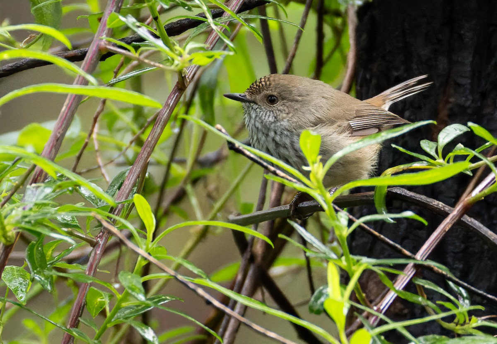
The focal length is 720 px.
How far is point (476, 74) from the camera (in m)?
0.31
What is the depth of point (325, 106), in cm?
37.6
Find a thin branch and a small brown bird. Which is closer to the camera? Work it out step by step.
Thin branch: pixel (352, 49), depth ≈ 33.6 cm
Small brown bird: pixel (322, 117), depth ≈ 37.3 cm
Comparison: 33.6 < 37.3
Answer: thin branch
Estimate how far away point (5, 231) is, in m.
0.20
